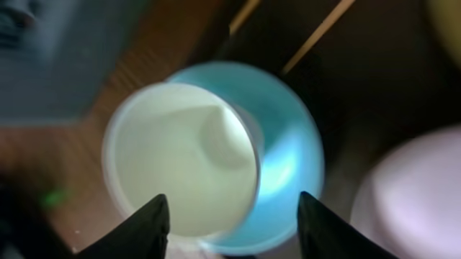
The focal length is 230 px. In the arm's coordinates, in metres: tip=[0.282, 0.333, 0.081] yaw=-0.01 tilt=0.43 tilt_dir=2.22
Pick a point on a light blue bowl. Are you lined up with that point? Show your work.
Light blue bowl: pixel (250, 88)
Spot straight below the gripper: (258, 165)
Offset right in the image ≈ -0.002 m
Offset up in the image ≈ 0.054 m
Image right, in the arm's axes = (cos(yaw), sin(yaw)) = (cos(-0.01), sin(-0.01)) = (1.000, -0.010)
Image up, in the arm's axes = (-sin(yaw), cos(yaw)) = (0.010, 1.000)
Move = offset right · image right + offset up · image up = -0.002 · (1.000, -0.010) + 0.054 · (0.010, 1.000) = (-0.001, 0.054) m
Target = tip + move = (0.282, 0.333) + (-0.001, 0.054) = (0.281, 0.387) m
Distance to move = √((-0.001)² + 0.054²) = 0.054 m
Lined up (within 0.02 m)? 0.054 ≥ 0.02, so no
